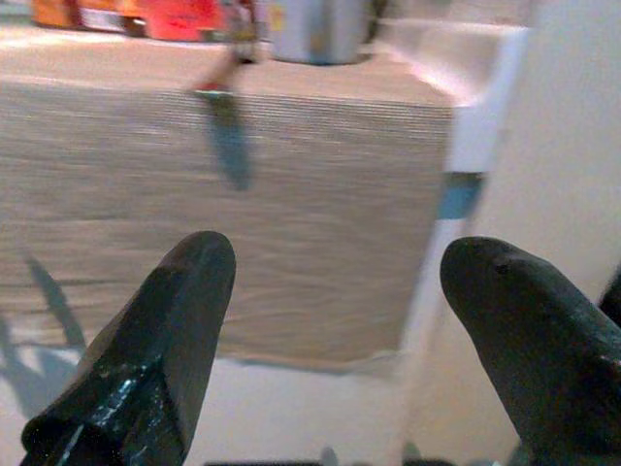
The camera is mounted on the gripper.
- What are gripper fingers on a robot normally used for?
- They are normally used for grasping and holding objects.
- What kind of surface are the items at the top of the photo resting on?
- They are resting on a flat surface with a woven-looking, brownish-grey covering that hangs over the front edge.
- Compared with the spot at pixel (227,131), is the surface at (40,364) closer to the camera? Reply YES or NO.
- NO
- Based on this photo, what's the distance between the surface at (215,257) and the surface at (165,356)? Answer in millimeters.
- 31 mm
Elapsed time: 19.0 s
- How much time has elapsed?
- The elapsed time is 19.0 seconds.
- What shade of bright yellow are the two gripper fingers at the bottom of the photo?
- The gripper fingers are not yellow; they are black.
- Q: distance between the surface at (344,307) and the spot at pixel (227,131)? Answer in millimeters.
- 142 mm
